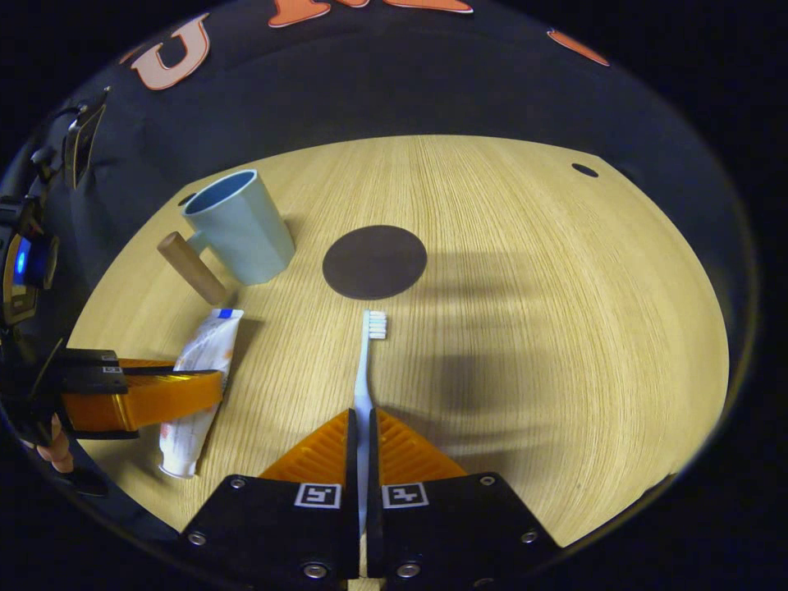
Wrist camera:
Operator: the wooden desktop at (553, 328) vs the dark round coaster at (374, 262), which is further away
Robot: dark round coaster
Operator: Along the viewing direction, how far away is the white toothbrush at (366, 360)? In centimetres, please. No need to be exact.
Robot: 17
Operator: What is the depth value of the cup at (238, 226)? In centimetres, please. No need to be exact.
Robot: 18
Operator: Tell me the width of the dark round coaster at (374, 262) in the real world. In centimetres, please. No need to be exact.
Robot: 9
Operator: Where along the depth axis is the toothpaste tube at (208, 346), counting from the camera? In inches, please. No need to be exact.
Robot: 6
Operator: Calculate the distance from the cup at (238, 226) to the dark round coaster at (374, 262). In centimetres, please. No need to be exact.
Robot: 12
